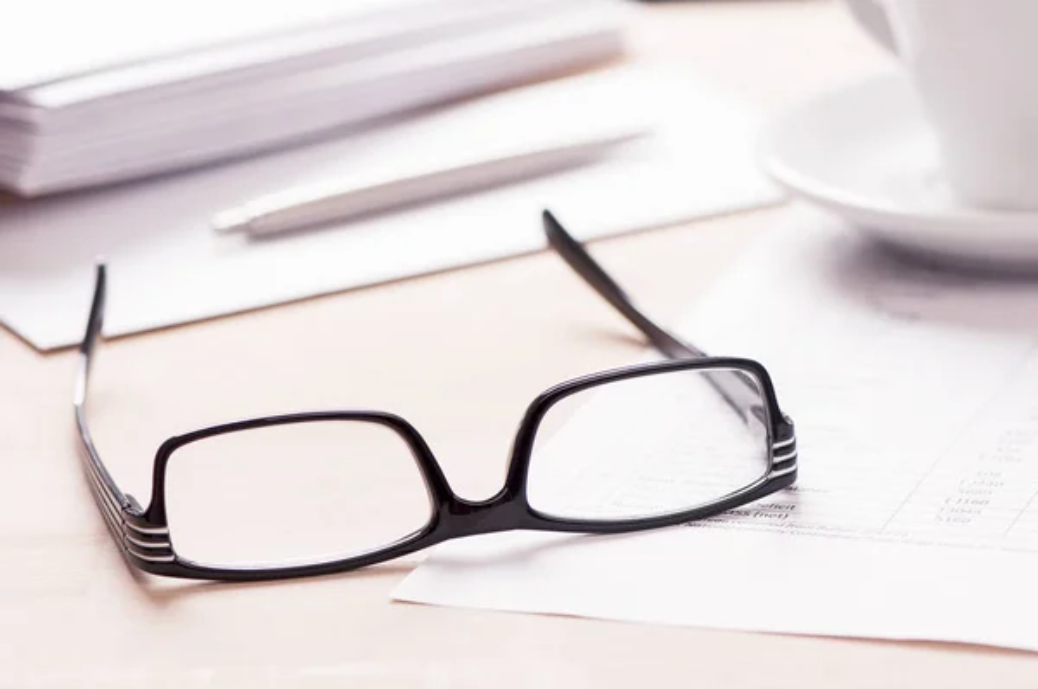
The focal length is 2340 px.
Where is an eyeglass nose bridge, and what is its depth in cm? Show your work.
Location: (483, 515)
Opposite edges: (442, 520), (526, 509)
Size in the image = sqrt((526 - 442)**2 + (520 - 509)**2) = 85 px
True size ~ 1.6 cm
Distance = focal length * true size / size in the image = 2340 * 1.6 / 85 = 44.0 cm
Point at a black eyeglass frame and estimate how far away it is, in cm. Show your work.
Location: (448, 508)
Opposite edges: (96, 497), (775, 404)
Size in the image = sqrt((775 - 96)**2 + (497 - 404)**2) = 685 px
True size ~ 13.3 cm
Distance = focal length * true size / size in the image = 2340 * 13.3 / 685 = 45.4 cm
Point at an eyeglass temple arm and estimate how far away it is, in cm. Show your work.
Location: (90, 454)
Opposite edges: (97, 267), (111, 527)
Size in the image = sqrt((111 - 97)**2 + (527 - 267)**2) = 260 px
True size ~ 5.2 cm
Distance = focal length * true size / size in the image = 2340 * 5.2 / 260 = 46.8 cm
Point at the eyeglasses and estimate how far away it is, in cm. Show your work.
Location: (407, 492)
Opposite edges: (101, 508), (791, 424)
Size in the image = sqrt((791 - 101)**2 + (508 - 424)**2) = 695 px
True size ~ 14.1 cm
Distance = focal length * true size / size in the image = 2340 * 14.1 / 695 = 47.5 cm
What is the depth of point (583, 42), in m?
0.771
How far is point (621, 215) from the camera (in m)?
0.631
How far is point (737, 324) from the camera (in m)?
0.549
